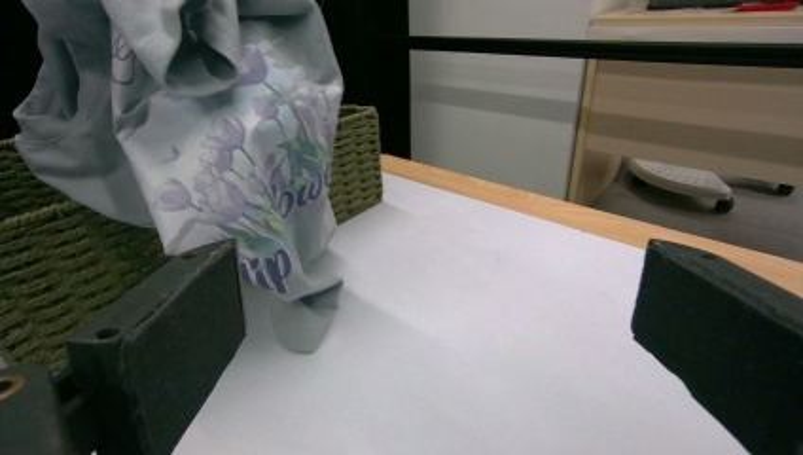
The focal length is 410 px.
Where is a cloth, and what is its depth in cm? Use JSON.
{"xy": [201, 118], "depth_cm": 24.4}
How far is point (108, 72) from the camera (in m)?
0.272
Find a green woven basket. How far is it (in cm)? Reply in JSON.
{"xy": [76, 256], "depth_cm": 29.6}
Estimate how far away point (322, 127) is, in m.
0.285
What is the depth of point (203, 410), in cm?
27.1
